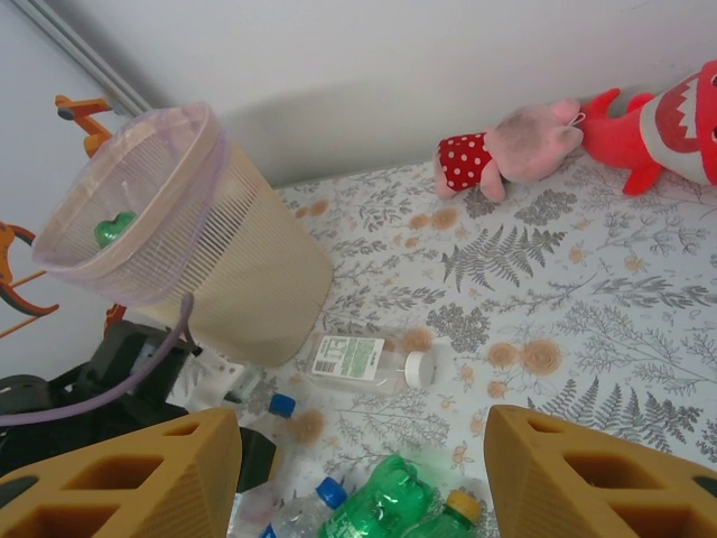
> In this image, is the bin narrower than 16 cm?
no
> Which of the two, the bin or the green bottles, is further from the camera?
the bin
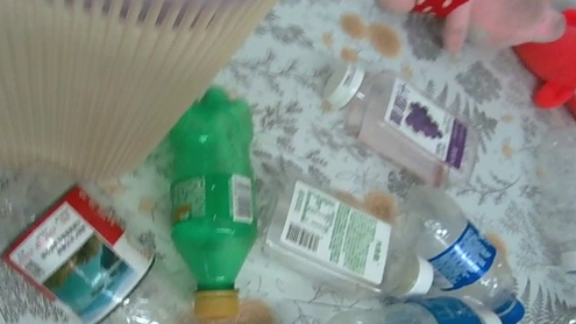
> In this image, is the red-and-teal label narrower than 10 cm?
yes
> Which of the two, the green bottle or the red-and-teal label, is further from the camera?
the green bottle
